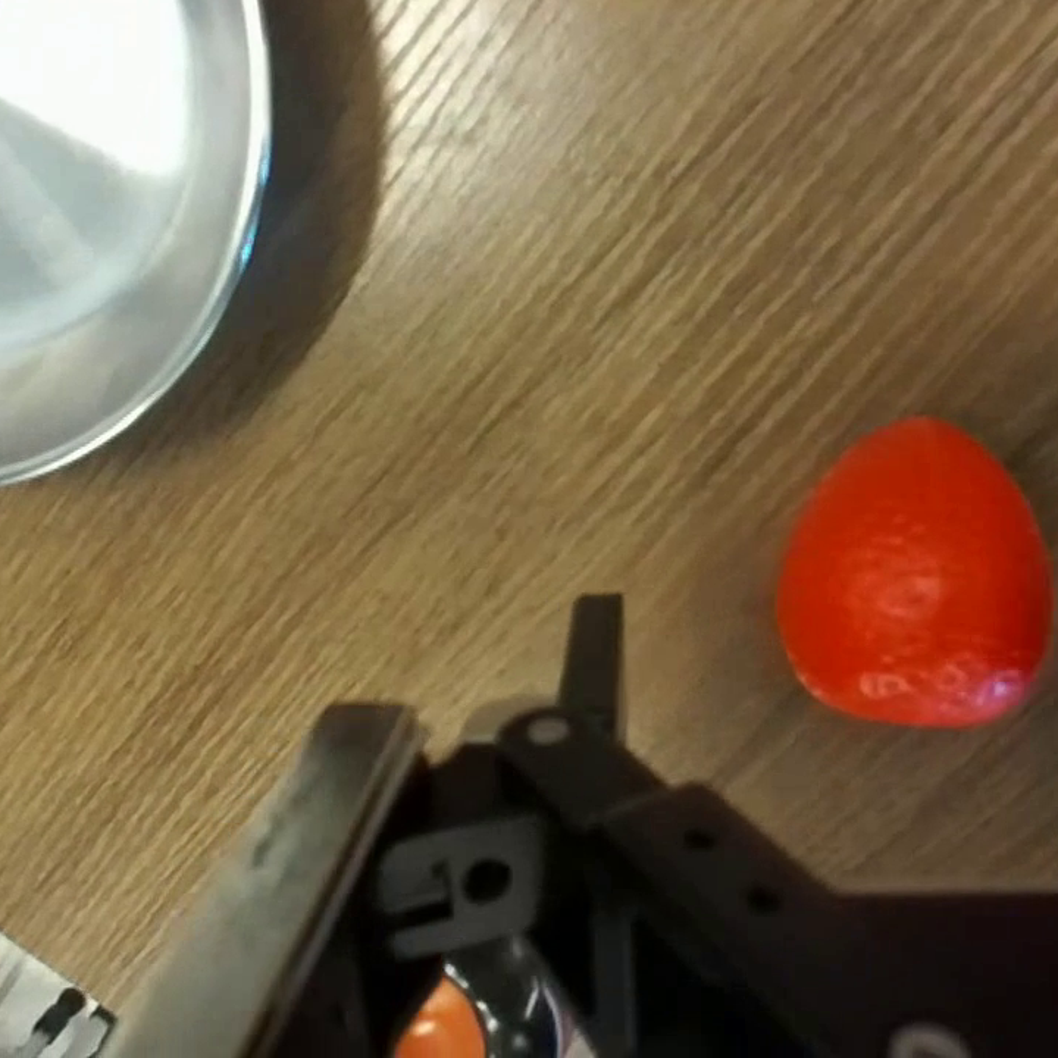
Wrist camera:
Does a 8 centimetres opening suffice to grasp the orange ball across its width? yes
